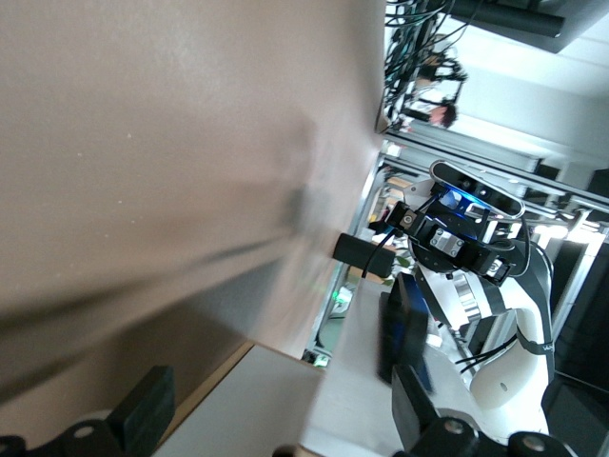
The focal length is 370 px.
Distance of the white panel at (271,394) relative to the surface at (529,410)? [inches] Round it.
17 in
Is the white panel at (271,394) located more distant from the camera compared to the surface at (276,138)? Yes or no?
yes
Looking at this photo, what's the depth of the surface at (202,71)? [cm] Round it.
18 cm
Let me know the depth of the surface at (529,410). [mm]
556 mm
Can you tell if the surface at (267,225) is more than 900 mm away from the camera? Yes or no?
no
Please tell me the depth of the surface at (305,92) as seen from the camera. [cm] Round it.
35 cm
